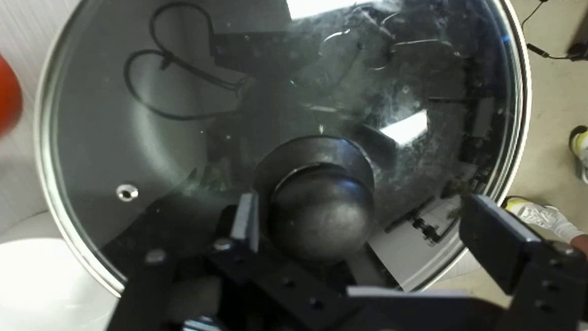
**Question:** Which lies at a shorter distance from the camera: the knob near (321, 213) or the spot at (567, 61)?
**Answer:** the knob near (321, 213)

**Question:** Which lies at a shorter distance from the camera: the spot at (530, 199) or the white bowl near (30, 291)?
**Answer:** the white bowl near (30, 291)

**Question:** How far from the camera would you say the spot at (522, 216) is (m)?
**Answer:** 1.683 meters from the camera.

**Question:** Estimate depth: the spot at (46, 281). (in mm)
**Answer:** 262 millimeters.

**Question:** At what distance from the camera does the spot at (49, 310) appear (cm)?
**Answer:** Roughly 27.6 centimeters from the viewpoint.

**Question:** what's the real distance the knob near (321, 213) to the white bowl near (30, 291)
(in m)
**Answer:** Just about 0.238 meters.

